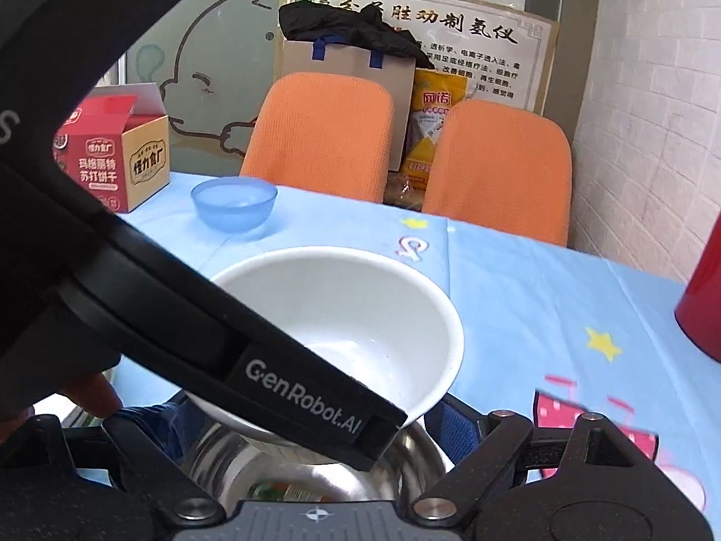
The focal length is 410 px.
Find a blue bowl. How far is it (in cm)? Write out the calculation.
Position in the image: (217, 211)
Opposite edges: (194, 204), (273, 204)
Apparent size = 273 - 194 = 79 px
True size ≈ 8.9 cm
Depth = focal length * true size / apparent size = 410 * 8.9 / 79 = 46.2 cm
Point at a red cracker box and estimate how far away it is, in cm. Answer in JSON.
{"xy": [111, 144], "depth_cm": 44.1}
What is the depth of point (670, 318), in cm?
40.7
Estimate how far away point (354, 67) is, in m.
1.114
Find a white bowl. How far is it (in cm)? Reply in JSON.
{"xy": [366, 312], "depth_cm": 16.5}
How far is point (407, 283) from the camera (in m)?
0.152
